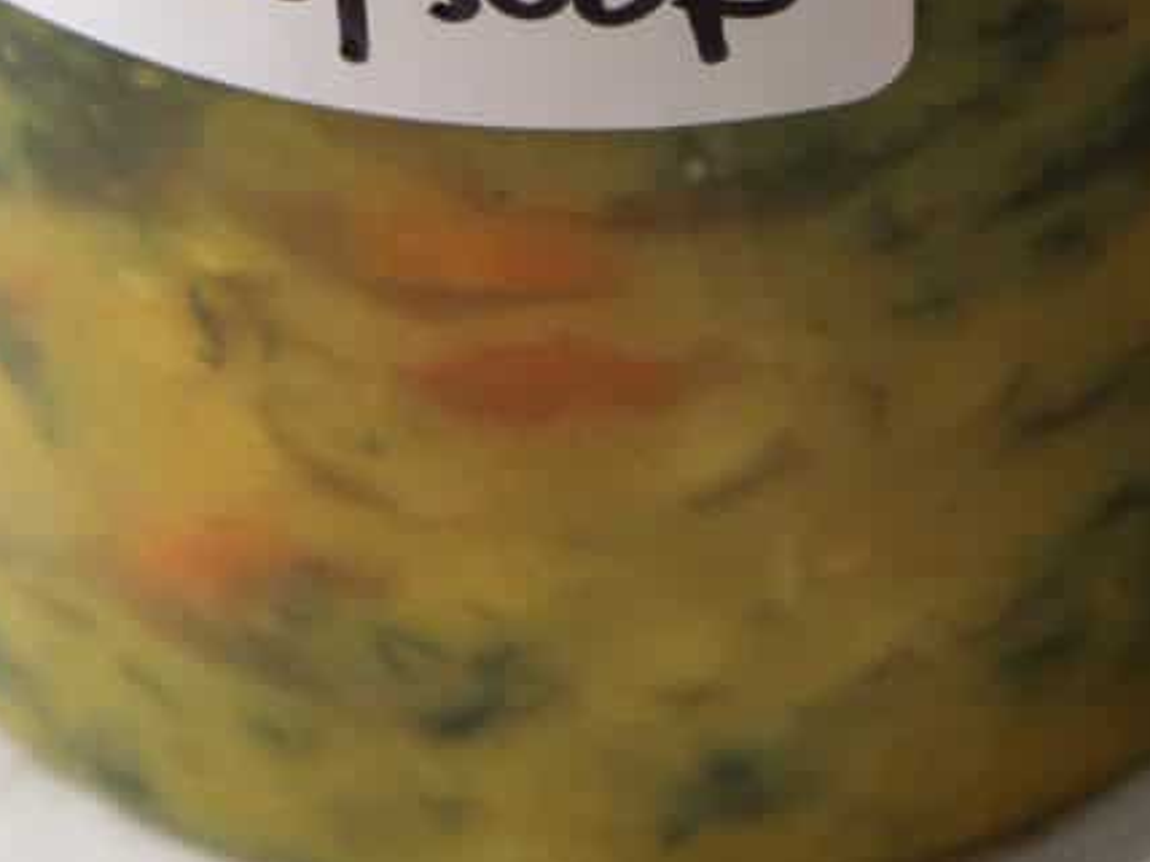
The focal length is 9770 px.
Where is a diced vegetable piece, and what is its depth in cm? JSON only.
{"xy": [554, 382], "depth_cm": 47.0}
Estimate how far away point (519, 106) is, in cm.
45.5
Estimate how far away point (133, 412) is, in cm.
48.2
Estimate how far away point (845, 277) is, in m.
0.468
